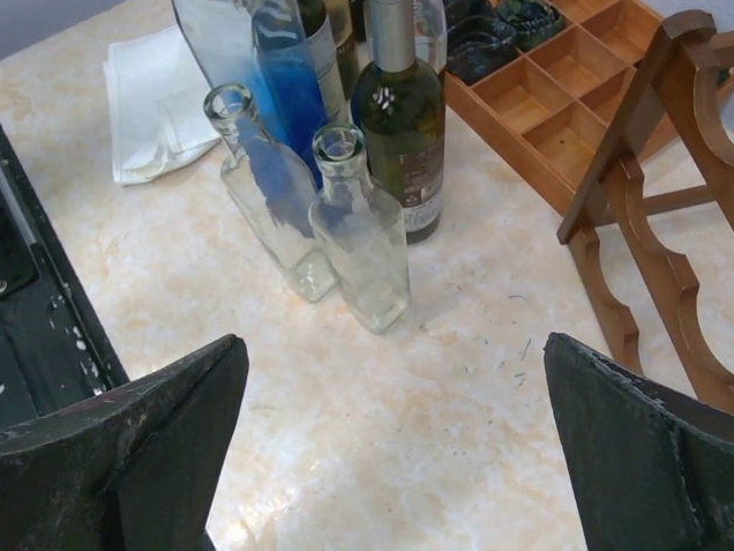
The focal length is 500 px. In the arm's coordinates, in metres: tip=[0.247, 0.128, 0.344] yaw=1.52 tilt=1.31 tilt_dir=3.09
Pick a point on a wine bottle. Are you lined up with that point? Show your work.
Wine bottle: pixel (324, 43)
Spot straight below the gripper: (404, 458)
Offset right in the picture ≈ -0.070 m
Offset up in the picture ≈ 0.328 m
Picture right, in the arm's axes = (cos(yaw), sin(yaw)) = (cos(1.52), sin(1.52)) = (0.051, 0.999)
Picture up, in the arm's axes = (-sin(yaw), cos(yaw)) = (-0.999, 0.051)
Move = offset right · picture right + offset up · picture up = -0.070 · (0.051, 0.999) + 0.328 · (-0.999, 0.051) = (-0.331, -0.053) m
Target = tip + move = (0.247, 0.128) + (-0.331, -0.053) = (-0.084, 0.075) m
Length of the move = √((-0.331)² + (-0.053)²) = 0.335 m
Lined up (within 0.02 m)? 0.335 ≥ 0.02, so no
